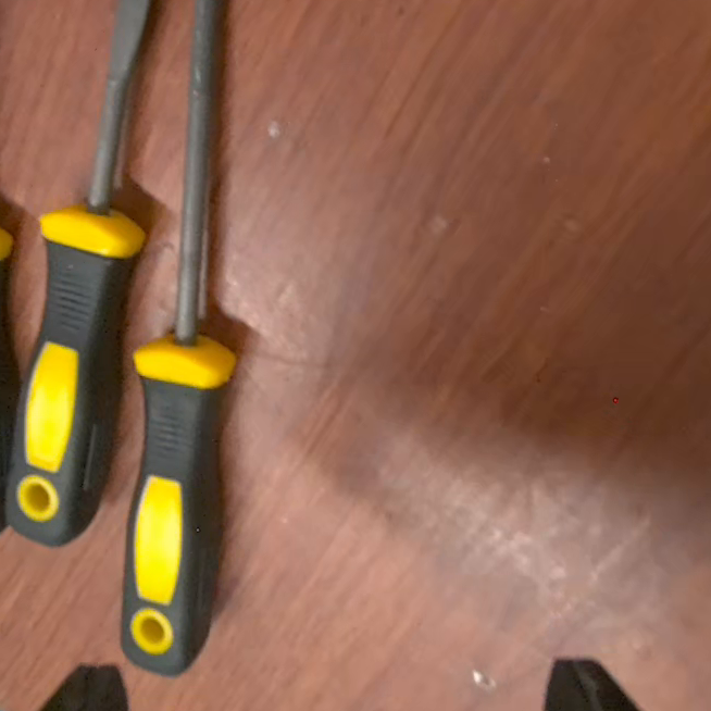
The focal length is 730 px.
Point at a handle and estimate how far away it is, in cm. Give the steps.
Location: (74, 375)
Opposite edges: (50, 545), (95, 213)
Apparent size = √((95 − 50)² + (545 − 213)²) = 335 px
Real size ≈ 5.9 cm
Distance from the camera = focal length × real size ÷ apparent size = 730 × 5.9 ÷ 335 = 12.9 cm
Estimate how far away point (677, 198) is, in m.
0.112
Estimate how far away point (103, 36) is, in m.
0.127
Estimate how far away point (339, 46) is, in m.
0.119
